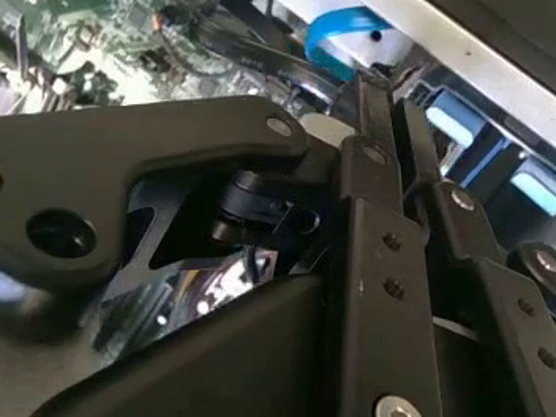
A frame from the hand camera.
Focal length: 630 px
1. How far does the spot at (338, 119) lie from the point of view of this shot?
0.140 m
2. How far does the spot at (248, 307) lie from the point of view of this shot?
0.084 m
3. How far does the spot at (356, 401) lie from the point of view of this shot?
0.068 m
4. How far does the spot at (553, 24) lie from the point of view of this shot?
0.145 m
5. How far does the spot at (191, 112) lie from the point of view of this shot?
0.106 m
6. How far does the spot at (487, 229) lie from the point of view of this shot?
0.119 m
